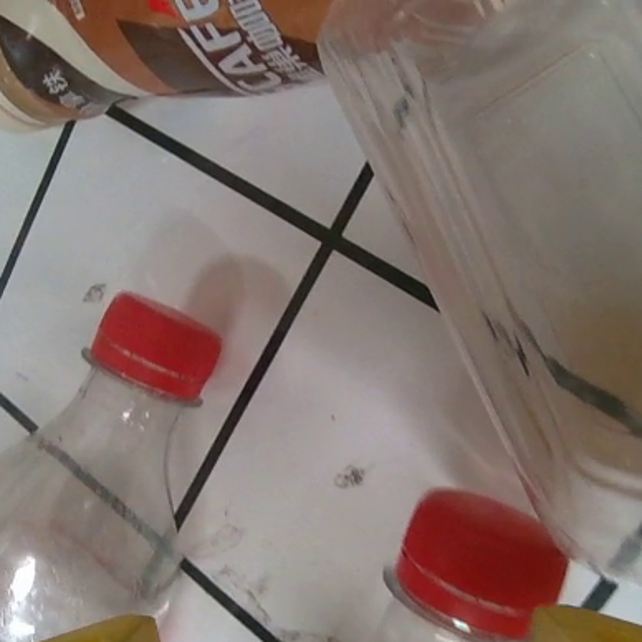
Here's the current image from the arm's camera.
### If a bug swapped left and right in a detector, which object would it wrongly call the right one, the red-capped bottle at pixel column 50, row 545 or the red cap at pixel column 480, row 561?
the red-capped bottle

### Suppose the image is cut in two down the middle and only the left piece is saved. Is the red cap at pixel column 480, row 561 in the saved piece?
no

